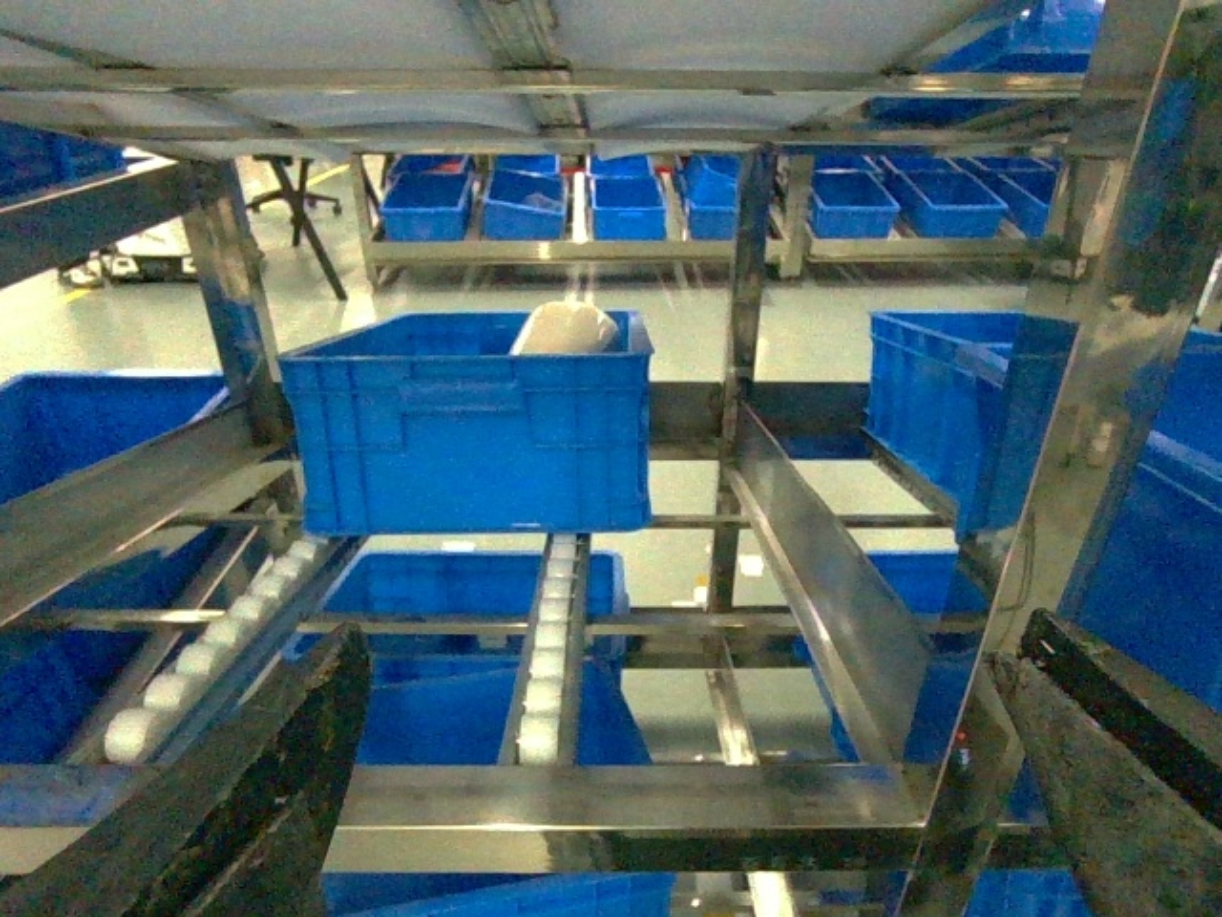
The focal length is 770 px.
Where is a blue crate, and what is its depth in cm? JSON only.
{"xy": [430, 430], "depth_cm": 65.6}
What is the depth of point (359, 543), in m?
0.78
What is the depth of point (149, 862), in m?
0.06
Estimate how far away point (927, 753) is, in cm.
37.5
